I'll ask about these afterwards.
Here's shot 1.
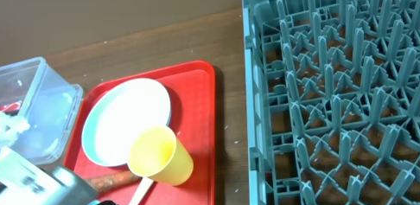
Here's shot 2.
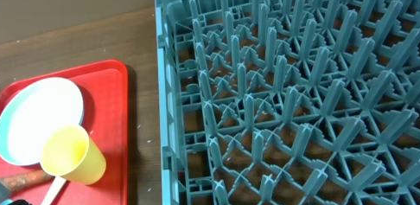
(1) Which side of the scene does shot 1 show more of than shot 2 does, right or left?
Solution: Left
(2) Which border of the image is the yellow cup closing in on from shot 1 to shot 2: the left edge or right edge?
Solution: Left edge
